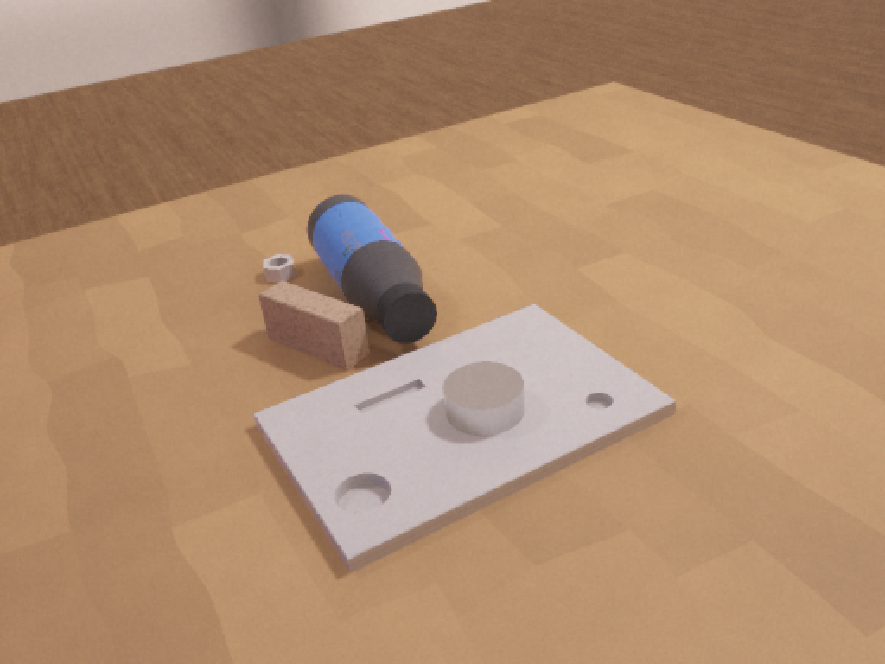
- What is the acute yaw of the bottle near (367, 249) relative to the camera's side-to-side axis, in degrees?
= 68
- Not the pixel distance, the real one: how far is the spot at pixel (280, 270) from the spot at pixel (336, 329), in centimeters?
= 11.7
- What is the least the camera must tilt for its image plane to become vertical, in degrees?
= 32
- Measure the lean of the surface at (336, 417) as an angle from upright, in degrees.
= 90
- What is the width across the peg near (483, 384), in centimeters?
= 3.7
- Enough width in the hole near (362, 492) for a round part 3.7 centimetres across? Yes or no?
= no
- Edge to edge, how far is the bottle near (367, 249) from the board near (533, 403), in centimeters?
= 0.7
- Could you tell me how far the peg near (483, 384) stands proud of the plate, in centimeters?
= 1.5
